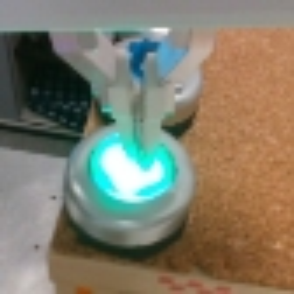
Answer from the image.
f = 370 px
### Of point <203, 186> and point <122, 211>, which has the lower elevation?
point <203, 186>

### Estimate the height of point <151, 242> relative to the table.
0.016 m

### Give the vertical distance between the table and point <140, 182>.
0.039 m

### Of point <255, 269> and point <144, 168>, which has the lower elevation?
point <255, 269>

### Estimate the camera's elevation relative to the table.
0.187 m

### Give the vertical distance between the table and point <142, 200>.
0.036 m

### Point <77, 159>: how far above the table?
0.035 m

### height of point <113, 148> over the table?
0.040 m

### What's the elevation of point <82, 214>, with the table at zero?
0.026 m

